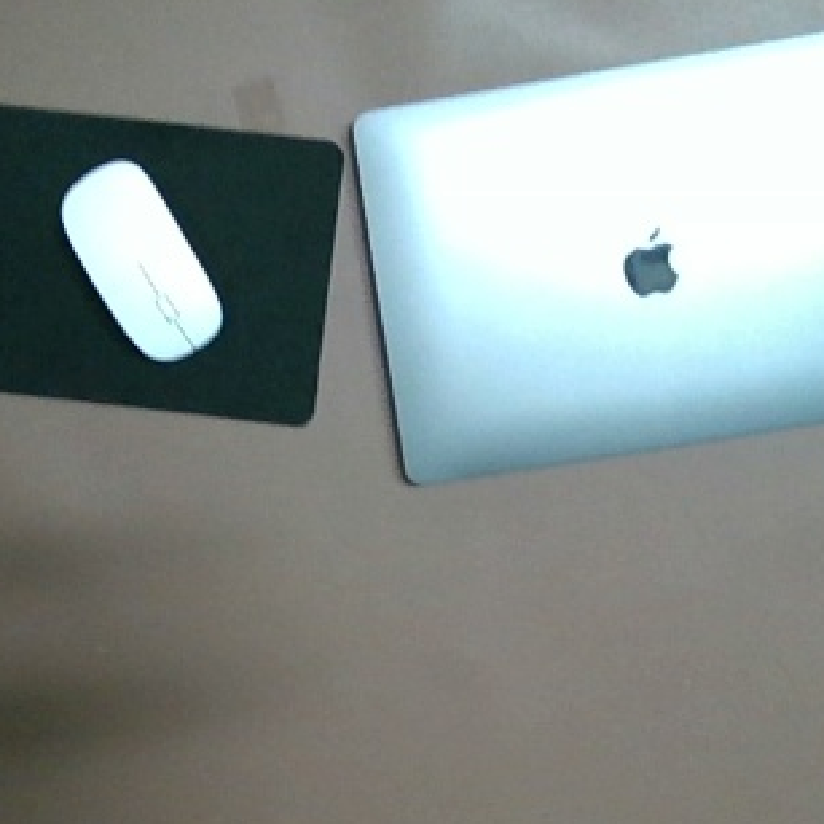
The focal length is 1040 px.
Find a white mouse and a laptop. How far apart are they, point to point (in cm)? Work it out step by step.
White mouse: pixel (138, 256), depth ≈ 57.6 cm
Laptop: pixel (645, 256), depth ≈ 58.3 cm
Offset across the image ≈ 28.4 cm
Depth offset = 58.3 − 57.6 = 0.7 cm
Total distance = √(offset across the image² + depth offset²) = √(28.4² + 0.7²) = 28.4 cm
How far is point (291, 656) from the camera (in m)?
0.644
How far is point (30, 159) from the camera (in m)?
0.588
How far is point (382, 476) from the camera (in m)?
0.618
